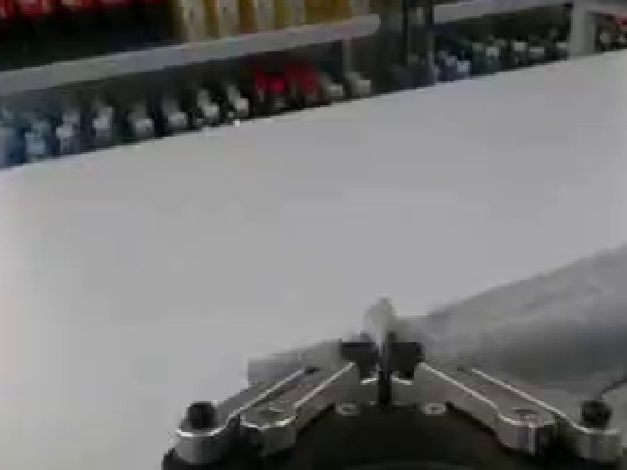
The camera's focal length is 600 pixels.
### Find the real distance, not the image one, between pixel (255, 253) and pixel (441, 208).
12.1 cm

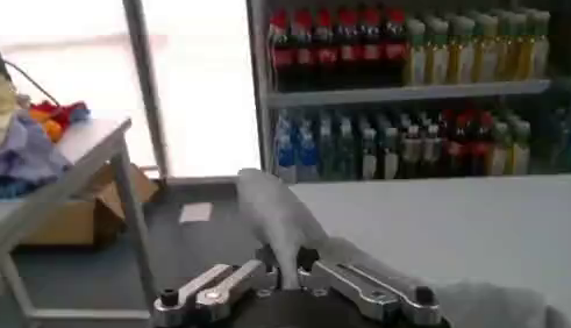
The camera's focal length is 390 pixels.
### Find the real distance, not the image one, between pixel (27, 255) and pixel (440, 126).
186.7 cm

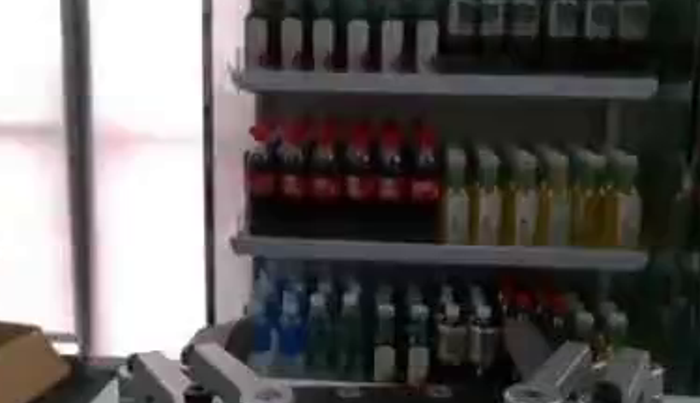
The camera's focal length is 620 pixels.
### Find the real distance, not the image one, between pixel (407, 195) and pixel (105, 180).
118.1 cm

